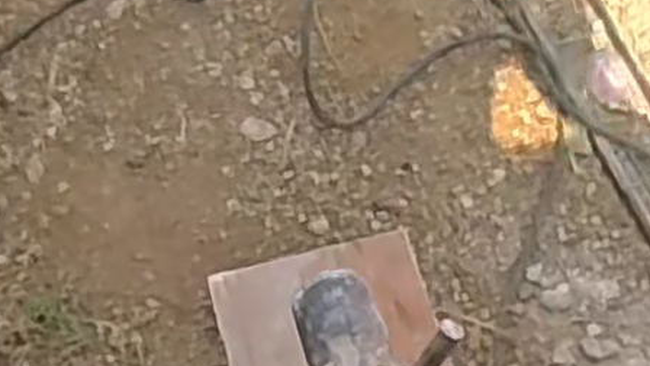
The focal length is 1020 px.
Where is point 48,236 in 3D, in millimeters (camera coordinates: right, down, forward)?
(-220, 42, 817)

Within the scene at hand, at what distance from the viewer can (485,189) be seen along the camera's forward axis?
32.38 inches

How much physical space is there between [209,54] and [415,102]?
7.31 inches

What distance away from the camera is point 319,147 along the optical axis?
843 mm

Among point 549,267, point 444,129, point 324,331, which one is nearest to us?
point 324,331

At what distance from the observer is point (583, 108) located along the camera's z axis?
845 mm

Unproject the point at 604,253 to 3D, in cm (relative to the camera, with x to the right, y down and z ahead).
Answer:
(21.6, 5.4, 78.6)

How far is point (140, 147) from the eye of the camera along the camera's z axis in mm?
859

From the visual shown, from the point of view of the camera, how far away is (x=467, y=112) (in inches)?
34.18

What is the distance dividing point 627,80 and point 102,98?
0.451m

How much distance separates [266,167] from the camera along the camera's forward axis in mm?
831

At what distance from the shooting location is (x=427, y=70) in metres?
0.894

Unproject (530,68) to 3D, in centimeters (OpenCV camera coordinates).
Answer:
(17.5, -9.7, 86.6)

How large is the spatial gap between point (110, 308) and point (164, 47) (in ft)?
0.819

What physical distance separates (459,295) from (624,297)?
0.125m

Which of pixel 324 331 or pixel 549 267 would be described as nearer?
pixel 324 331

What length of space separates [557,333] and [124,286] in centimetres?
33.1

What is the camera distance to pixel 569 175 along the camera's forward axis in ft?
2.694

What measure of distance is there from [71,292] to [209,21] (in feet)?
0.912

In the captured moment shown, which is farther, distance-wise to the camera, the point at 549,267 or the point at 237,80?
the point at 237,80

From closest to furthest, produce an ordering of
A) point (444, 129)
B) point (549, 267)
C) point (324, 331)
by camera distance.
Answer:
point (324, 331)
point (549, 267)
point (444, 129)

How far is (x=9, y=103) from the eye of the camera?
878mm
